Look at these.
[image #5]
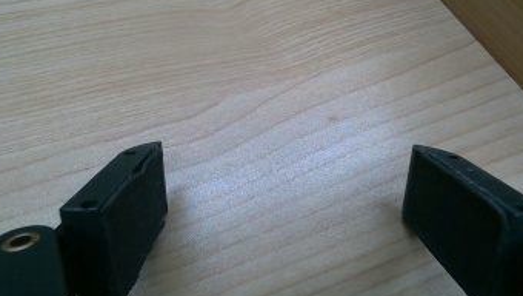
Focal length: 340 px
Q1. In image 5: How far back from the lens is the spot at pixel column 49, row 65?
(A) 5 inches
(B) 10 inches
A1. (A) 5 inches

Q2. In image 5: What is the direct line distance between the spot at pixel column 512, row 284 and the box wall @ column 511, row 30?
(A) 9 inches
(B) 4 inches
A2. (B) 4 inches

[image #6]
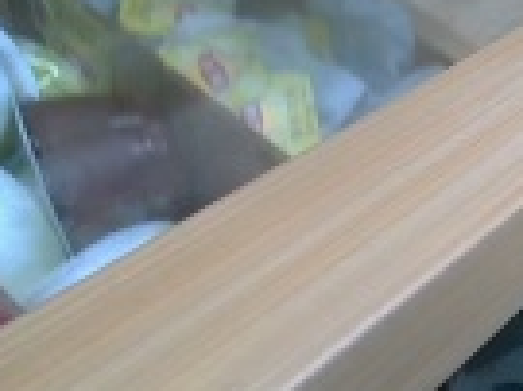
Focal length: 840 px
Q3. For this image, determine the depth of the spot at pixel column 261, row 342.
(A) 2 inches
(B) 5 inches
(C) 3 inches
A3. (C) 3 inches

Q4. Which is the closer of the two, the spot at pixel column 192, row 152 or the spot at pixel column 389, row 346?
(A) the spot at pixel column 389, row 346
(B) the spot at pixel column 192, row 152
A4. (A) the spot at pixel column 389, row 346

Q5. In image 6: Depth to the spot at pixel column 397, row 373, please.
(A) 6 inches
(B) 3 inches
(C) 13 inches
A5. (B) 3 inches

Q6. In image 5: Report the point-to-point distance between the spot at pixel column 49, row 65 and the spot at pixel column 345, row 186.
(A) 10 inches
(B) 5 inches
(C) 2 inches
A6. (B) 5 inches

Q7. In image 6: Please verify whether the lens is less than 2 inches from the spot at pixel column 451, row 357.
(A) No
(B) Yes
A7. (A) No

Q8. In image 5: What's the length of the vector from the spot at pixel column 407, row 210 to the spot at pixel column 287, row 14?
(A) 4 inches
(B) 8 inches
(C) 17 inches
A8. (A) 4 inches

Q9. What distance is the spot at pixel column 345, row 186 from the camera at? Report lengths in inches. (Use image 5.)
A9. 4 inches

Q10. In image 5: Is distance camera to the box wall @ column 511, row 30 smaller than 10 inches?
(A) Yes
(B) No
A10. (A) Yes

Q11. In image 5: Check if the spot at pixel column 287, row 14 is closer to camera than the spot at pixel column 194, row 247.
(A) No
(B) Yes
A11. (A) No

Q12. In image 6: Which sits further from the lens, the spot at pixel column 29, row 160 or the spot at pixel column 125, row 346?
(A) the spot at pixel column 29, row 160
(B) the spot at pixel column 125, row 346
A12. (A) the spot at pixel column 29, row 160

